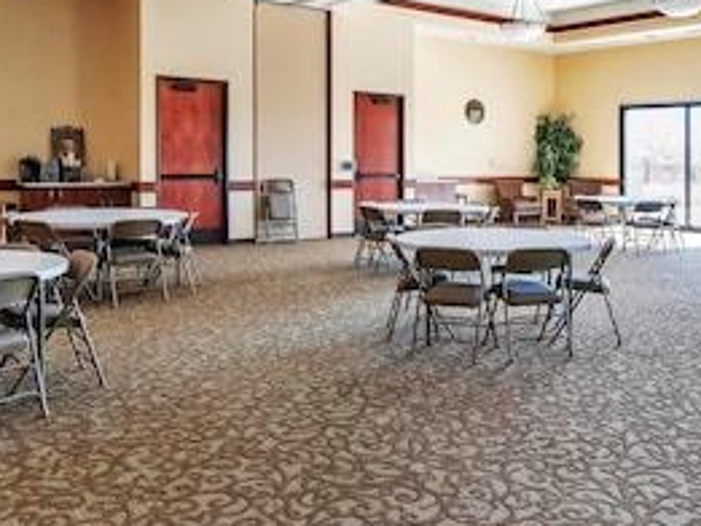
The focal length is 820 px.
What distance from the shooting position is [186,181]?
12.2 meters

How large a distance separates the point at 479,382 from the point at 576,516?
75.8 inches

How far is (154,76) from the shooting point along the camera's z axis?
11702 mm

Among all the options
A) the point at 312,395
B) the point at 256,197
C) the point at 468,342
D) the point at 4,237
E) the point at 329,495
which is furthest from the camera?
the point at 256,197

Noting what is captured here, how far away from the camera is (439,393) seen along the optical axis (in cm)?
502

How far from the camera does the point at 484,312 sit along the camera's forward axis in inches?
280

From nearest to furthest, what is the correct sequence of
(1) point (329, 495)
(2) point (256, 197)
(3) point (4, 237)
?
1. (1) point (329, 495)
2. (3) point (4, 237)
3. (2) point (256, 197)

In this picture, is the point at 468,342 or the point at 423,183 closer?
the point at 468,342

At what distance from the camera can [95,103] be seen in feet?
40.8

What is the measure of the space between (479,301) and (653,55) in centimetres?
1102

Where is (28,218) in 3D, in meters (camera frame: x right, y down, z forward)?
(-2.89, -0.44, 8.09)

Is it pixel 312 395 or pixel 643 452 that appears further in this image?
pixel 312 395

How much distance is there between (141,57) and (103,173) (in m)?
1.80

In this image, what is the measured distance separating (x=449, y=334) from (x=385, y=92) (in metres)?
7.92

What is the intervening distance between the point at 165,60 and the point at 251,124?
1.53 meters

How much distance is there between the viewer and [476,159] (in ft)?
52.8

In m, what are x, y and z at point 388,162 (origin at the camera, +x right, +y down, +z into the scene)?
(0.69, -1.73, 13.91)

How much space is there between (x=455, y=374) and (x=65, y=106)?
351 inches

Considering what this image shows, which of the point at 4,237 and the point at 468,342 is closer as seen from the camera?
the point at 468,342

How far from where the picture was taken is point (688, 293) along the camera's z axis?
8.04 meters

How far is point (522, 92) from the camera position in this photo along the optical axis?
648 inches

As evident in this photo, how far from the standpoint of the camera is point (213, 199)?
12510 millimetres

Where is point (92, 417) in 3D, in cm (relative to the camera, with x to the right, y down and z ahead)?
(-135, 81, 482)
